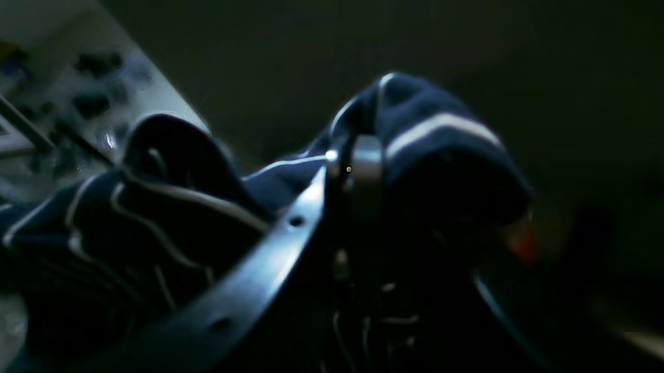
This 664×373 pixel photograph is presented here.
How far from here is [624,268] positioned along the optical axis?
16.56 inches

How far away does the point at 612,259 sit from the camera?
430mm

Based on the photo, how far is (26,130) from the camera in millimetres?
681

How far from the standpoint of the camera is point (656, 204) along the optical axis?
444mm

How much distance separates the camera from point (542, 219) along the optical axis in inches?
19.08
